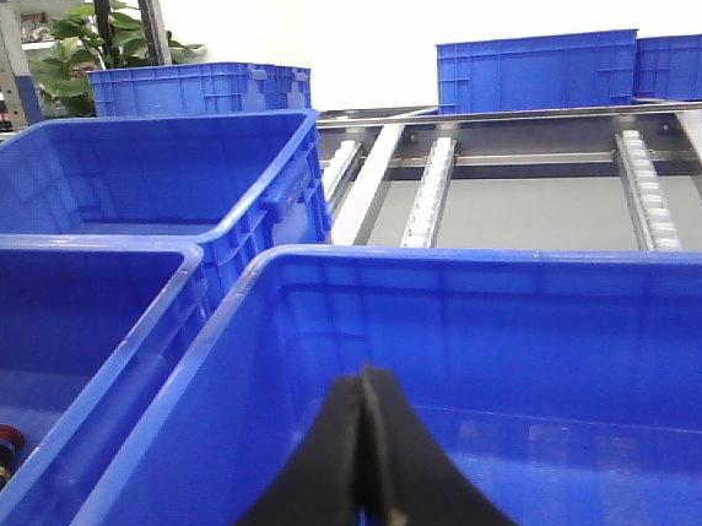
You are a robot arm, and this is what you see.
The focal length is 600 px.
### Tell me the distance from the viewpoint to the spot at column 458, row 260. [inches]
The estimated depth of the spot at column 458, row 260 from the camera is 17.3 inches.

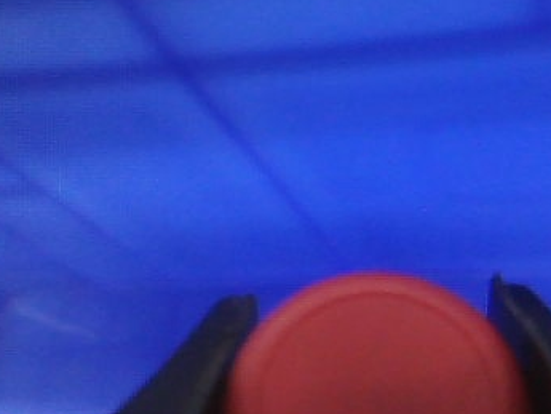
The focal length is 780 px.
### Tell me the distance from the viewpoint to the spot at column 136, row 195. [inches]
The estimated depth of the spot at column 136, row 195 from the camera is 8.5 inches.

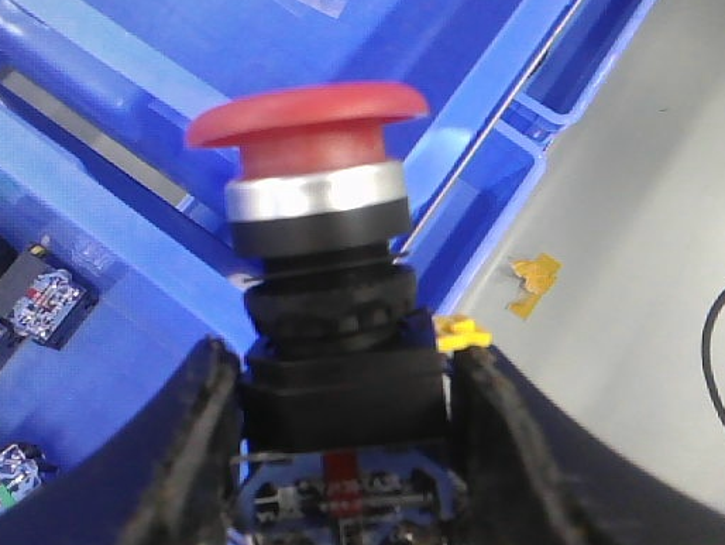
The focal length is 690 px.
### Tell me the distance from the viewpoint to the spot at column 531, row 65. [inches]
The estimated depth of the spot at column 531, row 65 from the camera is 10.4 inches.

